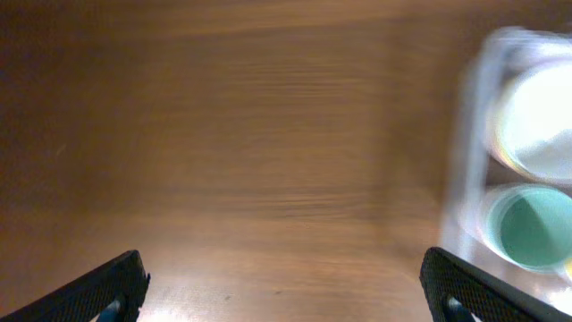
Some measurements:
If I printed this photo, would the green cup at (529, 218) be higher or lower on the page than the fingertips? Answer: Higher
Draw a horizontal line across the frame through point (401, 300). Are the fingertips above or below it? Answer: Above
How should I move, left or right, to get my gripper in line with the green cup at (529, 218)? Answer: Right
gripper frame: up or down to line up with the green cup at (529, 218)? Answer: Down
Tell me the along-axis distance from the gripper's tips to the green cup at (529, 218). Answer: 16.4 centimeters
